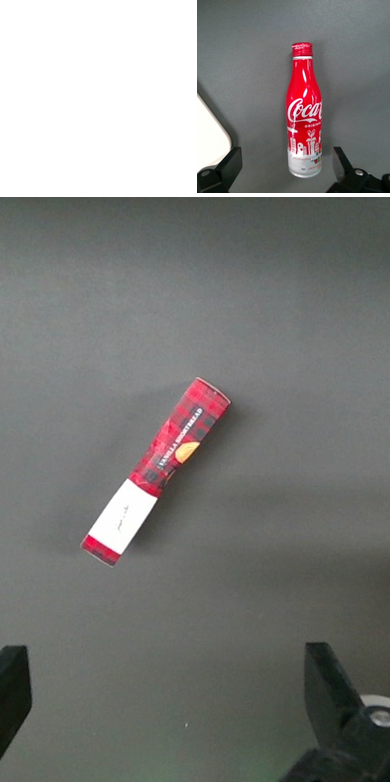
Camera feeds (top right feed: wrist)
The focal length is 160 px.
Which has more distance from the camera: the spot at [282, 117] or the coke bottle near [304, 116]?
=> spot at [282, 117]
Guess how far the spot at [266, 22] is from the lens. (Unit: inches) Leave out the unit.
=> 8.9
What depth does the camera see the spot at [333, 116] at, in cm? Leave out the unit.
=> 24.7
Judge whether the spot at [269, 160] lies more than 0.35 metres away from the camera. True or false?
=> false
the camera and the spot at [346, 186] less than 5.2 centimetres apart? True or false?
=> false
